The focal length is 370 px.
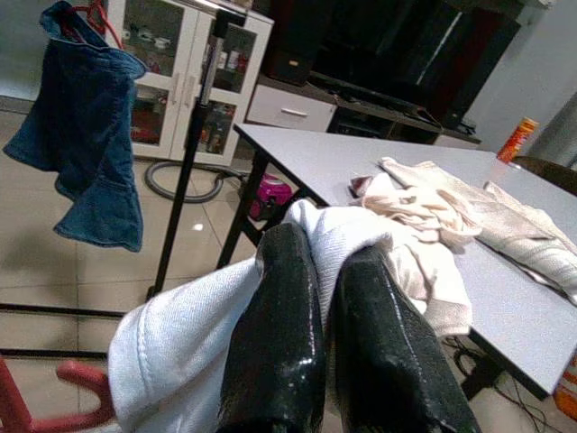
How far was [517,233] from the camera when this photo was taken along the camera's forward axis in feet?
2.156

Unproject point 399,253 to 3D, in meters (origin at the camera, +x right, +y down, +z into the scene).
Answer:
(0.161, 0.057, 0.524)

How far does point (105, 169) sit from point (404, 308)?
0.653 metres

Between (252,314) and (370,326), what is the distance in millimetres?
20

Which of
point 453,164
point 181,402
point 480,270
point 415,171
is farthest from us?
point 453,164

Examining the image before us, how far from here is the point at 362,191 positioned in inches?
25.15

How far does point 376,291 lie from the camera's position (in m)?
0.066

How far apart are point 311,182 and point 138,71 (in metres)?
0.351

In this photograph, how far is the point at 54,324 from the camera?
966mm

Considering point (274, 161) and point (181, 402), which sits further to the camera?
point (274, 161)

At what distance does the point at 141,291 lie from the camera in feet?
3.751

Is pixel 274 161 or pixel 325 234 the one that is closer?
pixel 325 234

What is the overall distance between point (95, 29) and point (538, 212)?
3.598 feet

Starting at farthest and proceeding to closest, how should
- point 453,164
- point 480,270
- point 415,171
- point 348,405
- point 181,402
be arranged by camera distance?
point 453,164
point 415,171
point 480,270
point 181,402
point 348,405

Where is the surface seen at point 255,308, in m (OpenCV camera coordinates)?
(-0.006, 0.017, 0.066)

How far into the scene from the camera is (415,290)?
0.491 meters

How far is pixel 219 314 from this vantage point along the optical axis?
0.335ft

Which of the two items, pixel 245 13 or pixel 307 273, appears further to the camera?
pixel 245 13

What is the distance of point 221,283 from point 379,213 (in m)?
0.517

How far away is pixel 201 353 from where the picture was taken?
10.2cm

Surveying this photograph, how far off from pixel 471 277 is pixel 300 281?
22.94 inches

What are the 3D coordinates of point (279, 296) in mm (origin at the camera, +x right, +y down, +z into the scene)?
(-2, 14, 64)

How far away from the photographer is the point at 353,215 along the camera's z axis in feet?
0.298
